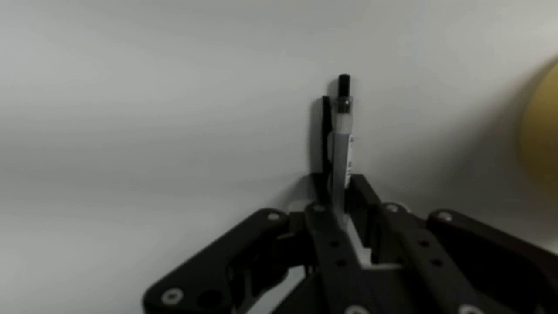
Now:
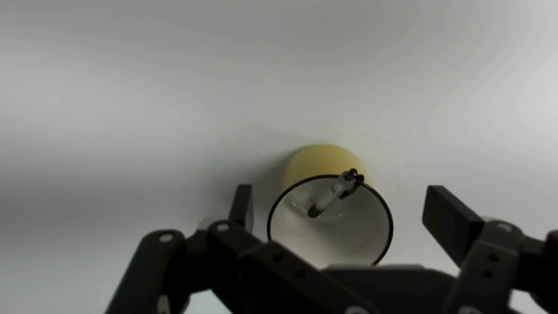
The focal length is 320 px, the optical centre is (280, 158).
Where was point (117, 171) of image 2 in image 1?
[199, 225]
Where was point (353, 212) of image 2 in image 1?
out of view
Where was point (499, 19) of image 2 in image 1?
out of view
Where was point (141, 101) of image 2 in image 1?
[217, 74]
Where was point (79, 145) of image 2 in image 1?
[125, 198]
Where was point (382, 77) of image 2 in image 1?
out of view
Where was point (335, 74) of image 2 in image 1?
out of view
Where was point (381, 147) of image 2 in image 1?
out of view
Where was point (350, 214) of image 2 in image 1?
out of view
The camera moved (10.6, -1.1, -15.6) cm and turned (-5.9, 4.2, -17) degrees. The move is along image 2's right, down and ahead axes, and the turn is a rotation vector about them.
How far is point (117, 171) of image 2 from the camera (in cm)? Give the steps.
Match in image 1: (199, 225)
Lens distortion: small
With the camera's turn undone = (199, 225) rotated by (5.9, -4.2, 17) degrees = (163, 163)
Parallax in x = 163 − 117 = 46 px
Pixels from centre = 163 − 280 = -117 px
Depth = (focal length × move right − pixels from centre × move ahead) ÷ parallax = (320 × 10.6 − (-117) × (-15.6)) ÷ 46 = (3392 − 1825.2) ÷ 46 = 1566.8 ÷ 46 = 34.1 cm
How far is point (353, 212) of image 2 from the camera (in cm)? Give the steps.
Match in image 1: out of view, so can't triangulate
Depth ≈ 30.7 cm
